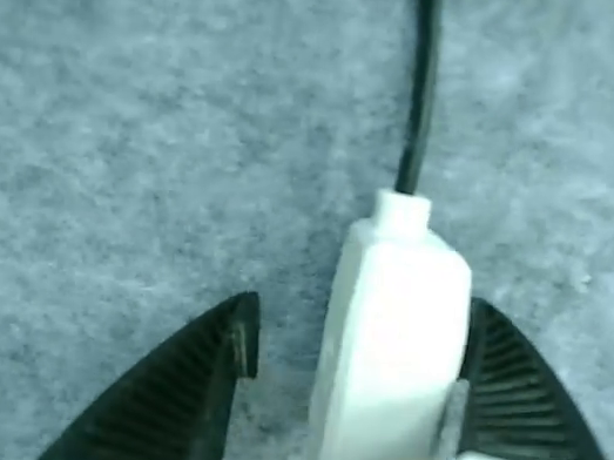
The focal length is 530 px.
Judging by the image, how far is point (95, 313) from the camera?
4.71 inches

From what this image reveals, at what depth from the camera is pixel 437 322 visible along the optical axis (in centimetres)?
9.2

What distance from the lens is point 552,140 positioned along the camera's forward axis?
0.103 metres

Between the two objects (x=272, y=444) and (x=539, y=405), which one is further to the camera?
(x=272, y=444)

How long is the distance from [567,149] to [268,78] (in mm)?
59

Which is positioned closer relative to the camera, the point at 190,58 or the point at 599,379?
the point at 190,58

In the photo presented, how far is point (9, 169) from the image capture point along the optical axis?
0.106 metres

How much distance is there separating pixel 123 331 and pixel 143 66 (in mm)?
60

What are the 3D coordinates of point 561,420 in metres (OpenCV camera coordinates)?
(0.041, 0.031, 0.087)

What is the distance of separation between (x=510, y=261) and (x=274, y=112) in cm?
5.9

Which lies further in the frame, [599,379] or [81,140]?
[599,379]

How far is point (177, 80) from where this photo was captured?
9.9 centimetres

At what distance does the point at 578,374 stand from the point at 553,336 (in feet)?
0.043

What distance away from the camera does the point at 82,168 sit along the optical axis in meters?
0.106

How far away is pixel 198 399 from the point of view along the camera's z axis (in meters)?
0.091

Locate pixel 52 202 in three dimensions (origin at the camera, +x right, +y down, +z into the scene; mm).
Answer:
(-52, -6, 109)

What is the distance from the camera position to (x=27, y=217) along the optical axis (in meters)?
0.110

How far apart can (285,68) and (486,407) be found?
0.226 feet

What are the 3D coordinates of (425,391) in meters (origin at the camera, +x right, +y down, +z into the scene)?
(0.021, 0.028, 0.094)

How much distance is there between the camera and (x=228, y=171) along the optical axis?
10.6cm

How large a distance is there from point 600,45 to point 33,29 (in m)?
0.103
